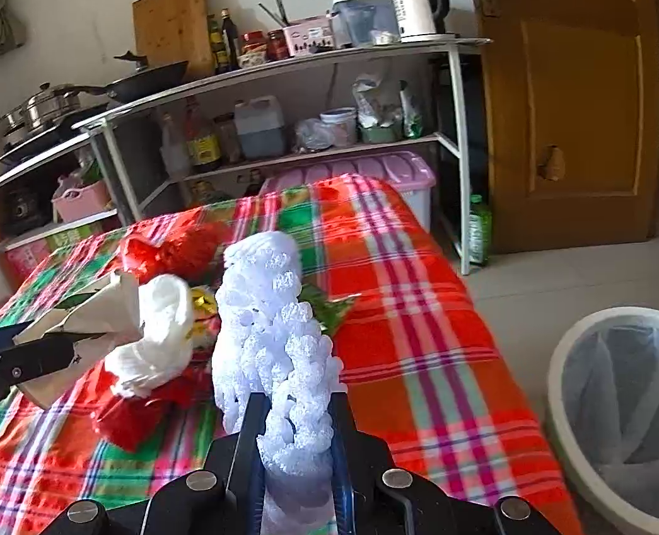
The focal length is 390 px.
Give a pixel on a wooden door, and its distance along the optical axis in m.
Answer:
(568, 75), 0.955 m

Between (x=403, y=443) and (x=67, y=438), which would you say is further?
(x=67, y=438)

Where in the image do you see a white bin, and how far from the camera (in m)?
(559,391), 0.251 m

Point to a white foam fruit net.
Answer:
[275, 340]

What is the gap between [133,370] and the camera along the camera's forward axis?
0.215m

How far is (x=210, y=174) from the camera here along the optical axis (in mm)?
1320

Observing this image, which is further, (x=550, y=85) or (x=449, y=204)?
(x=449, y=204)

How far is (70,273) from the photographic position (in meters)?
0.482

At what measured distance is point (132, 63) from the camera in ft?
4.125

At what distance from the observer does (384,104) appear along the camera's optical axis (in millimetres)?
1215

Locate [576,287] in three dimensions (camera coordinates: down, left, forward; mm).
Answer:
(40, -805, 1075)

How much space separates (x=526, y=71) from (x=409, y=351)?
1126mm

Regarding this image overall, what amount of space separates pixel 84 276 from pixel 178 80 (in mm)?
860

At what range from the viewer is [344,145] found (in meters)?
1.291

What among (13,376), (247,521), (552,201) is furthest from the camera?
(552,201)

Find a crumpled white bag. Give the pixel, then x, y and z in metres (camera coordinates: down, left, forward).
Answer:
(158, 327), at (0.038, 0.112, 0.235)

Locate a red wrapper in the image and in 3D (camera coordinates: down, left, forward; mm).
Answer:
[136,419], at (98, 126, 218)

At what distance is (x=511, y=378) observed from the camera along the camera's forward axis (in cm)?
22.6

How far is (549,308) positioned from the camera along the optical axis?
1.019 m

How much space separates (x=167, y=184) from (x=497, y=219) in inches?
46.48

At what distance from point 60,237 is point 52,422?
122.2 centimetres

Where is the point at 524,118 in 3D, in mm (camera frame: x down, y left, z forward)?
(-479, -617, 1046)
